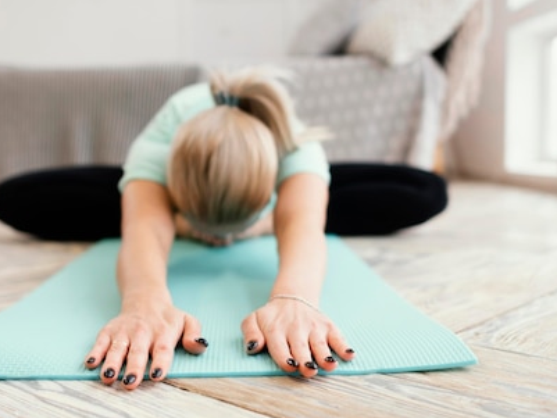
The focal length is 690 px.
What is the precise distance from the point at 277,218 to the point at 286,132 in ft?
0.50

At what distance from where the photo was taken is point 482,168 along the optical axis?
352cm

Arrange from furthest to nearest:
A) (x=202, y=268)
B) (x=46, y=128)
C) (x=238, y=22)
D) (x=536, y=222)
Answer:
(x=238, y=22) → (x=46, y=128) → (x=536, y=222) → (x=202, y=268)

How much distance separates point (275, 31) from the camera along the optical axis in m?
4.78

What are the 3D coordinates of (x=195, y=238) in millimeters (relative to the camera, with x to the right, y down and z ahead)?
(-201, 70, 1657)

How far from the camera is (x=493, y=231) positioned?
6.01ft

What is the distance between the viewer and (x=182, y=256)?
4.82ft

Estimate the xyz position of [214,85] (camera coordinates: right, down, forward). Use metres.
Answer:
(-0.11, -0.21, 1.19)

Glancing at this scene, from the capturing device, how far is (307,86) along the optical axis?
2.54m

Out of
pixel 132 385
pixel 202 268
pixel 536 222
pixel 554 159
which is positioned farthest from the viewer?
pixel 554 159

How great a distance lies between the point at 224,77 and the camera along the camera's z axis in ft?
3.91

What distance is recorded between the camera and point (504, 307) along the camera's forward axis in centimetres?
104

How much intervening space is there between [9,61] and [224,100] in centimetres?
397

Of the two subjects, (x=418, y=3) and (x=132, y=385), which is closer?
(x=132, y=385)

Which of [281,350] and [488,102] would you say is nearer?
[281,350]

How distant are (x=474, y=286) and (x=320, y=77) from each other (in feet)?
4.89

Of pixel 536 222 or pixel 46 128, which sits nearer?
pixel 536 222

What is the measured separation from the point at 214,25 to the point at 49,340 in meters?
4.17

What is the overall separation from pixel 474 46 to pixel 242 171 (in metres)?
1.83

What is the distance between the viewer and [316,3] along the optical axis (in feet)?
15.7

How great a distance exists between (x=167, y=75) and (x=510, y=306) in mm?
1756

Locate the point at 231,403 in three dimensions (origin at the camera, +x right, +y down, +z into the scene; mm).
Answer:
(-46, 190, 673)

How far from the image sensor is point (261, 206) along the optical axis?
3.71ft
